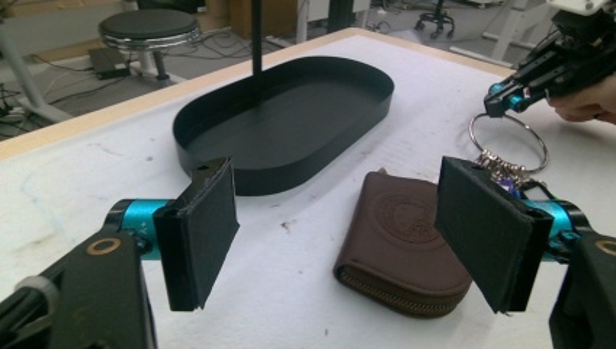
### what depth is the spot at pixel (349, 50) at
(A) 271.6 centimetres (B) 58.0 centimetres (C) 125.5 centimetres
(B)

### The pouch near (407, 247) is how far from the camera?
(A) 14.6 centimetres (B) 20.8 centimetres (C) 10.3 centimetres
(B)

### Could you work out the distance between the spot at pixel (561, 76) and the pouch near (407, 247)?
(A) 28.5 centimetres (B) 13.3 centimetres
(A)

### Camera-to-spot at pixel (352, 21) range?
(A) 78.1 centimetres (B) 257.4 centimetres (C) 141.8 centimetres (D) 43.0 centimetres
(C)

